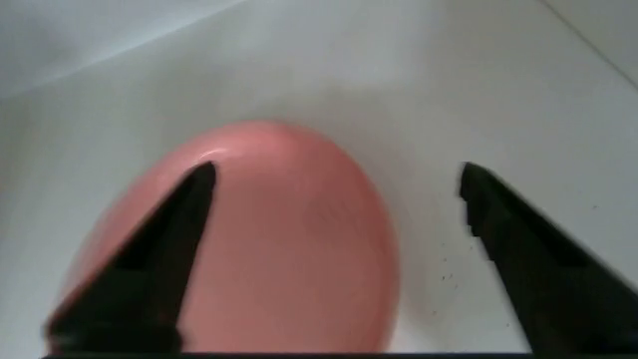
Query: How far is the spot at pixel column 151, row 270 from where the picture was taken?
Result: 3.0 inches
